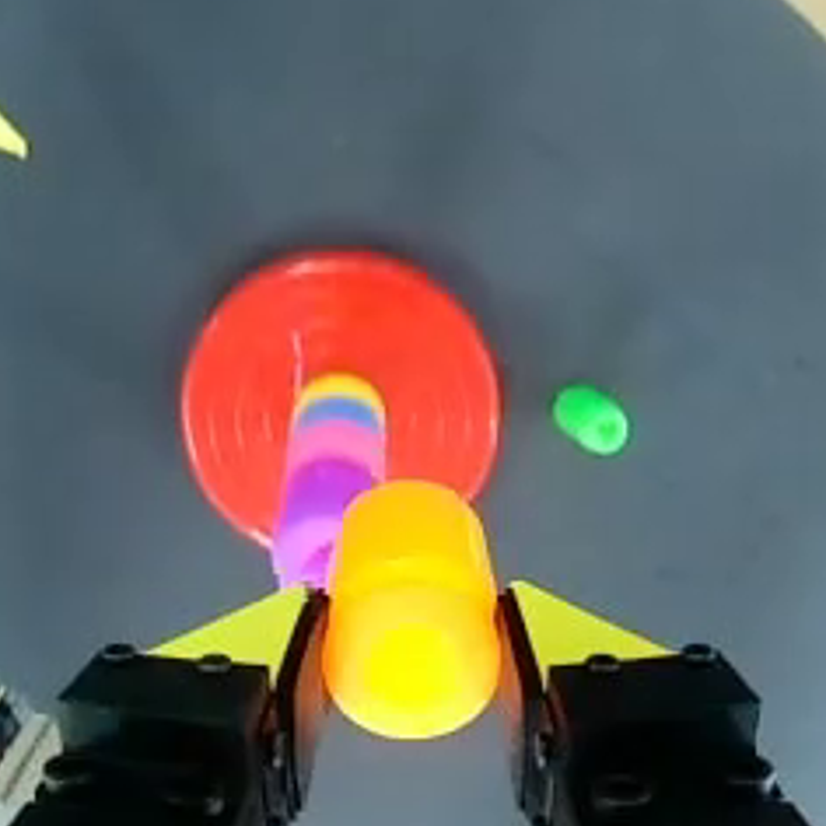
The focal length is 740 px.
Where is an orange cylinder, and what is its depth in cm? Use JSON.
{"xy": [407, 656], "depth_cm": 10.7}
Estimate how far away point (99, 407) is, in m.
0.39
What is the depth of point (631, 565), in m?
0.43
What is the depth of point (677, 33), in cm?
39.8
